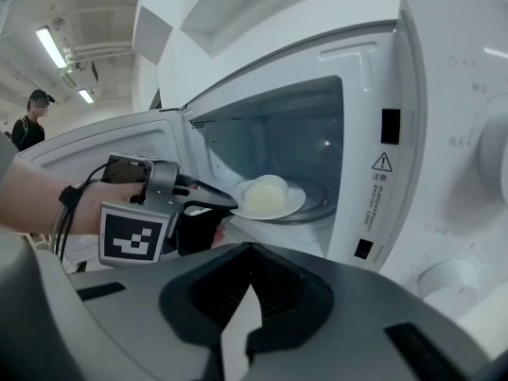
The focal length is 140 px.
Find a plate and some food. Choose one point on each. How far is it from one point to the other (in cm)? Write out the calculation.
Plate: pixel (297, 197), depth: about 23.8 cm
Food: pixel (266, 195), depth: about 23.7 cm
Difference across the image: about 5.5 cm
Depth difference = 23.8 - 23.7 = 0.1 cm
Total distance = sqrt(difference across the image^2 + depth difference^2) = sqrt(5.5^2 + 0.1^2) = 5.5 cm
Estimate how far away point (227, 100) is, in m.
0.165
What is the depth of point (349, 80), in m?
0.075
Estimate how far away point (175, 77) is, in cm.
50.2
